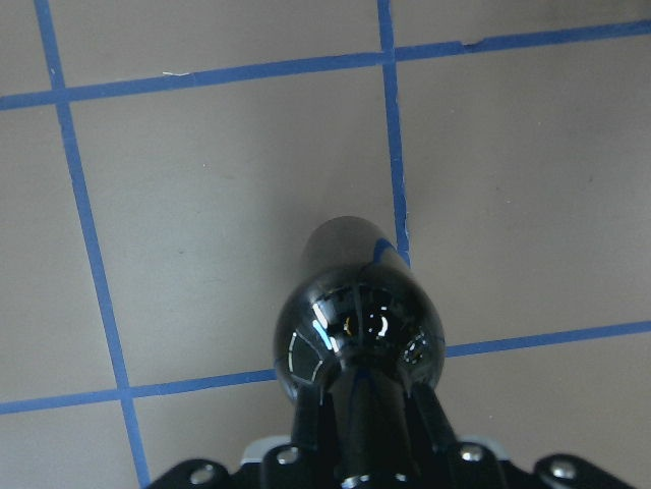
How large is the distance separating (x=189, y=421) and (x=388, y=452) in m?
0.325

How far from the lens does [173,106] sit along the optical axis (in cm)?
34.5

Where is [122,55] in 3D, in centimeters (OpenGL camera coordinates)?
(-14.9, 13.5, -33.7)

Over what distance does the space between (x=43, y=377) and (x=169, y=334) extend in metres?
0.111

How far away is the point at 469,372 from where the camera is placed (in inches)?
15.74

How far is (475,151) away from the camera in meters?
0.361

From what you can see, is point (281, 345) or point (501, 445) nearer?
point (281, 345)

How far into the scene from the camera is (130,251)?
36.7 centimetres

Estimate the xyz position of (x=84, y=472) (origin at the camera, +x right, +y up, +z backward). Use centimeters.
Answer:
(-21.2, -19.8, -40.5)

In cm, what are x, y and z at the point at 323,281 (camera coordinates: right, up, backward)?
(-0.3, -1.6, -19.7)

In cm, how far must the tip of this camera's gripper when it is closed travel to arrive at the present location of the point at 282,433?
27.1

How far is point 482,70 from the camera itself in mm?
349

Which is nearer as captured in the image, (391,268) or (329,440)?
(329,440)

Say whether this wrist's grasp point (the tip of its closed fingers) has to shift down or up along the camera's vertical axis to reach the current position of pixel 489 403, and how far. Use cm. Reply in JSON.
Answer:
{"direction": "down", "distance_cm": 8.0}

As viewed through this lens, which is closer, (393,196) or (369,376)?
(369,376)

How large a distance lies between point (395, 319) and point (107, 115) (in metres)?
0.277

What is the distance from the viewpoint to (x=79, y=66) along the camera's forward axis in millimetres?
337

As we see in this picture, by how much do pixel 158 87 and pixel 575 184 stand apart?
0.326m

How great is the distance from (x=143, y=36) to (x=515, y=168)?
29.2 centimetres

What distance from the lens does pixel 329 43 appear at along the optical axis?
34.1 centimetres

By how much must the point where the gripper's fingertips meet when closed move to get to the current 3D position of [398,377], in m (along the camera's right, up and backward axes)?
(0.011, 0.013, 0.002)

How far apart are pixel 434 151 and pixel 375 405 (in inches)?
10.23

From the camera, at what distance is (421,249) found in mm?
376

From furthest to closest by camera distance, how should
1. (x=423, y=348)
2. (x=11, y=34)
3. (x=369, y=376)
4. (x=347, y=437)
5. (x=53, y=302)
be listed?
(x=53, y=302)
(x=11, y=34)
(x=423, y=348)
(x=369, y=376)
(x=347, y=437)

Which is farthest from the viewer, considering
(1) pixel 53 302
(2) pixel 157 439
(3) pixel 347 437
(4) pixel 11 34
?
(2) pixel 157 439

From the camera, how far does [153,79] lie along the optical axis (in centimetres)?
34.1

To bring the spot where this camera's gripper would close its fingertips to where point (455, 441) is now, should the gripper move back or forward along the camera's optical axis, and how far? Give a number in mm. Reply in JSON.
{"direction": "back", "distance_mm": 39}
